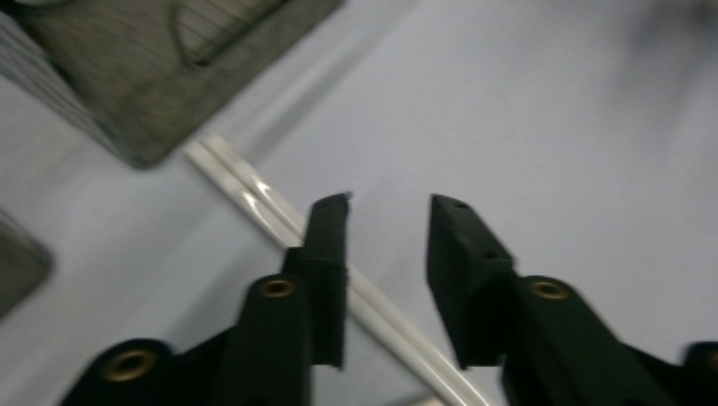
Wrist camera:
How far does pixel (410, 25) lie from the point of view of this shot in mm?
Answer:
Somewhere near 219 millimetres.
Camera-wise, pixel (208, 160) or pixel (163, 22), which is closer?
Answer:
Looks like pixel (163, 22).
I want to know how far pixel (434, 113) is from the camera. Measure in mm.
Answer:
About 194 millimetres from the camera.
I want to know how far pixel (616, 72) is from the camera. Measure in mm.
Answer:
Estimated at 227 millimetres.
Does pixel (555, 328) lie farther from the camera than pixel (441, 122)?
Answer:
no
